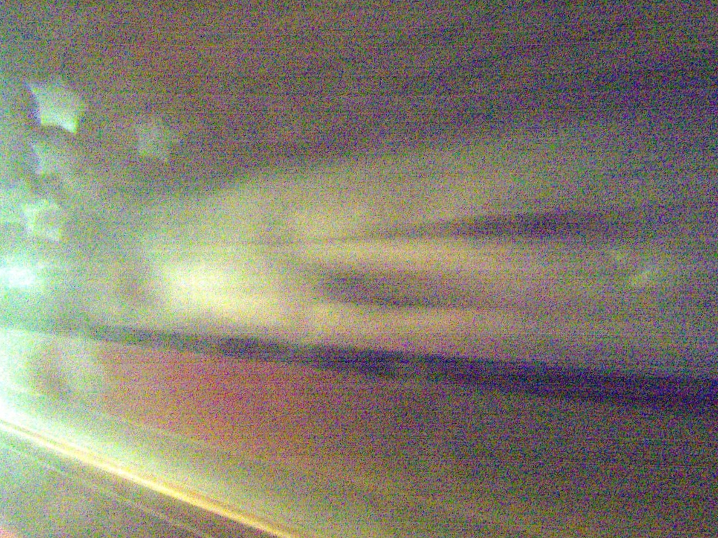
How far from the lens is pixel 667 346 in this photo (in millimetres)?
2922

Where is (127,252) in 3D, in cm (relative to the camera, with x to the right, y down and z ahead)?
(-1812, -128, 4633)

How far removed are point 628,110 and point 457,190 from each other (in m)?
0.98

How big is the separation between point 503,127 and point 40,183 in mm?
5773

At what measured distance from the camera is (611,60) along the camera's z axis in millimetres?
2989

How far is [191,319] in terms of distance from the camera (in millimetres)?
5180

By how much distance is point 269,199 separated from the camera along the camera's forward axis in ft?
14.8

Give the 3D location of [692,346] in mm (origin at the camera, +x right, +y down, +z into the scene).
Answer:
(1539, 350, 2863)

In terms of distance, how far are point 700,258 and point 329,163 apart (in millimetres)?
2290

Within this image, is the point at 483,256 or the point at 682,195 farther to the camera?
the point at 483,256

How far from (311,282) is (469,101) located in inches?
65.2

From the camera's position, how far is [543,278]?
3.28 metres

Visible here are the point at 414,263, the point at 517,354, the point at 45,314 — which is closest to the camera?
the point at 517,354

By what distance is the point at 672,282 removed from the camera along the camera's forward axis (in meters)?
2.90

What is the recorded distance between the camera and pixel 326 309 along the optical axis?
424cm

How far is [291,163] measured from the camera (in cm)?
438

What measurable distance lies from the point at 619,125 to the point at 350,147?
1676mm

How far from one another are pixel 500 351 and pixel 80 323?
16.3 ft

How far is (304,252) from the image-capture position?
4.35m

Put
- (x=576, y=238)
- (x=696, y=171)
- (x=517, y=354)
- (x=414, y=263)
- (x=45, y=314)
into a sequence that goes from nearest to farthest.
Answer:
1. (x=696, y=171)
2. (x=576, y=238)
3. (x=517, y=354)
4. (x=414, y=263)
5. (x=45, y=314)

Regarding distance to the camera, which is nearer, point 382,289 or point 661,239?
point 661,239

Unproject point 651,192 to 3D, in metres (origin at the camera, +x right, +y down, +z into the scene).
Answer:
(1.38, -0.35, 2.92)

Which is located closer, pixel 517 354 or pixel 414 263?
pixel 517 354
